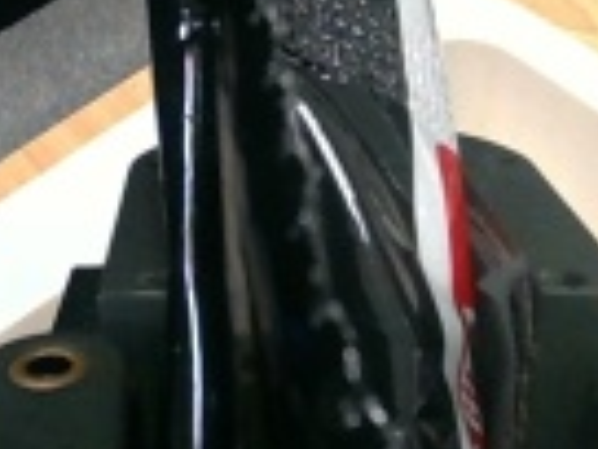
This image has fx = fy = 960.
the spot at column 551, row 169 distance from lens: 12.8 in
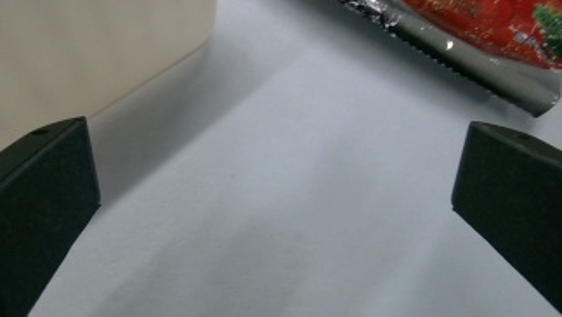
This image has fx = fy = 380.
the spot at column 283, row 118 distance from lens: 6.5 in
